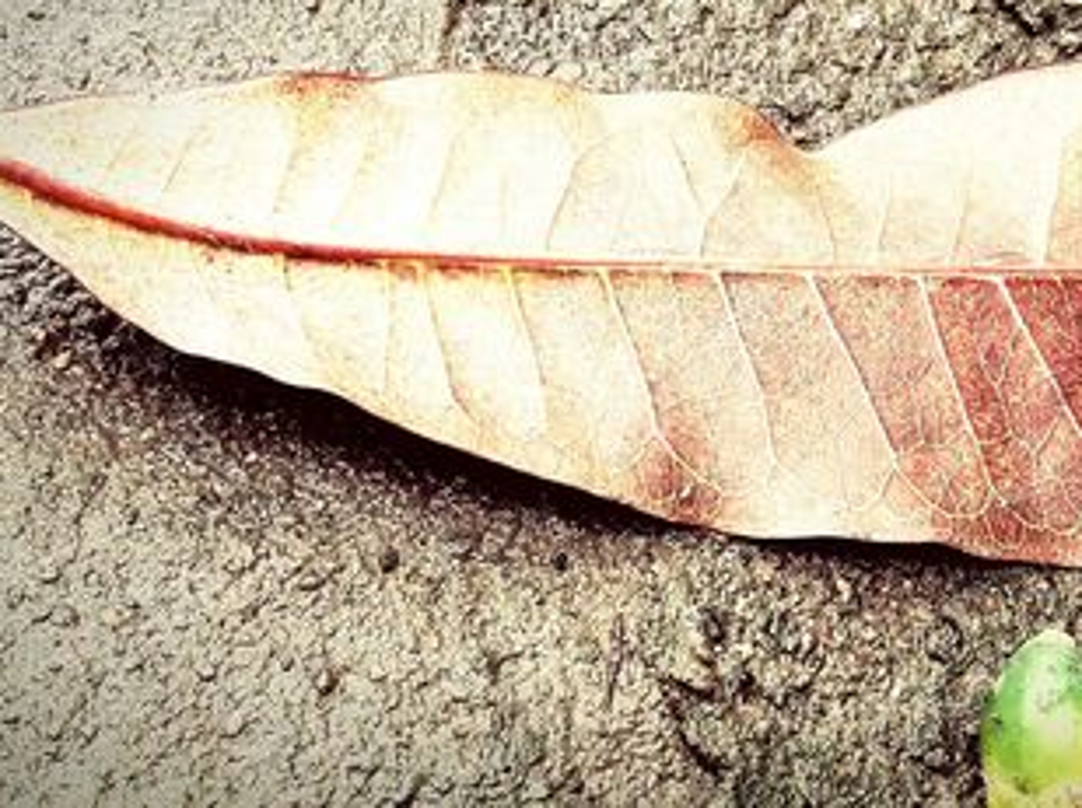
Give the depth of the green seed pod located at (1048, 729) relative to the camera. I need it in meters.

0.201 m.

